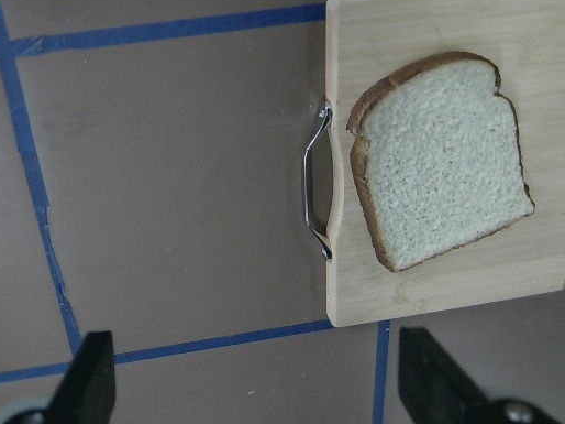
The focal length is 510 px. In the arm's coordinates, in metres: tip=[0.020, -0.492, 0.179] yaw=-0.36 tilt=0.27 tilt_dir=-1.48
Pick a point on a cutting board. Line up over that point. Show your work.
Cutting board: pixel (507, 19)
Going straight down, the gripper lands at: (200, 154)
Gap right in the picture ≈ 0.186 m
Gap up in the picture ≈ 0.079 m
Picture right, in the arm's axes = (cos(yaw), sin(yaw)) = (cos(-0.36), sin(-0.36)) = (0.936, -0.352)
Picture up, in the arm's axes = (-sin(yaw), cos(yaw)) = (0.352, 0.936)
Move = gap right · picture right + gap up · picture up = 0.186 · (0.936, -0.352) + 0.079 · (0.352, 0.936) = (0.202, 0.008) m
Goal = tip + move = (0.020, -0.492) + (0.202, 0.008) = (0.222, -0.484) m
Length of the move = √(0.202² + 0.008²) = 0.202 m
Lined up to begin with (within 0.02 m)? 0.202 ≥ 0.02, so no
